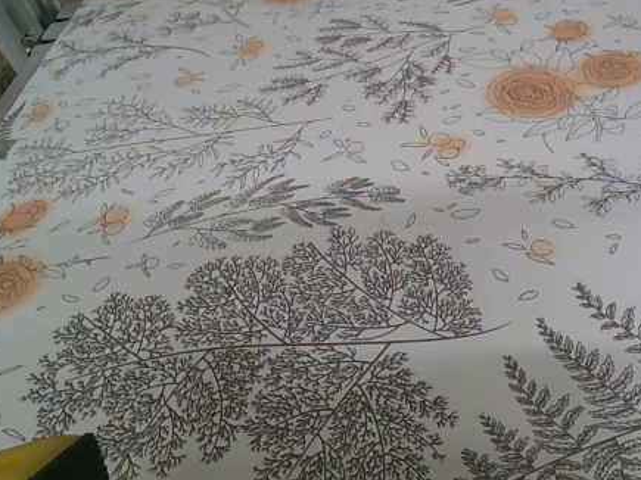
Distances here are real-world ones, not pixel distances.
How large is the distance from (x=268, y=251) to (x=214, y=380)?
2.18 inches

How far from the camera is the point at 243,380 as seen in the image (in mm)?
189

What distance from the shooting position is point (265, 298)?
21.0 cm

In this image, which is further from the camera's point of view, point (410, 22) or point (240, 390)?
point (410, 22)

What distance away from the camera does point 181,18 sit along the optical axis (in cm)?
36.6

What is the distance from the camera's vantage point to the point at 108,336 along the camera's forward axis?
0.698ft

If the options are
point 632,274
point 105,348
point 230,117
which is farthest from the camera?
point 230,117

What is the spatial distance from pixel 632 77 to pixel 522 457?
0.19m

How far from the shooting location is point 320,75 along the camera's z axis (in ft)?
0.97

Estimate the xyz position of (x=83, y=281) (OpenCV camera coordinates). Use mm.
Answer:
(-93, 17, 233)

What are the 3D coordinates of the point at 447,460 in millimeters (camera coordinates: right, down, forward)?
(36, 63, 159)

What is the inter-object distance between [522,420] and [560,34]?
0.21 m

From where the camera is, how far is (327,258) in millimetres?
217

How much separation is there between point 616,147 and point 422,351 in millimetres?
122

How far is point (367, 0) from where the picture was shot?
34.0cm

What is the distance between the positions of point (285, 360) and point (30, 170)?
6.96 inches

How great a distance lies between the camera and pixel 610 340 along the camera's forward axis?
0.17 metres

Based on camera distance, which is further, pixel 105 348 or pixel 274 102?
pixel 274 102

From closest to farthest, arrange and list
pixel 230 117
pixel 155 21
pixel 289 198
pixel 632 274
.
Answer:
pixel 632 274
pixel 289 198
pixel 230 117
pixel 155 21

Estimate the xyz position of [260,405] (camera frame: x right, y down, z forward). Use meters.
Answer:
(-0.019, 0.052, 0.183)

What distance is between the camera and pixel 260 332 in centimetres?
20.1

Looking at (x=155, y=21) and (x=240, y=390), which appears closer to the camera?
(x=240, y=390)

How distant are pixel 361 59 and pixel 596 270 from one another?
16.8cm
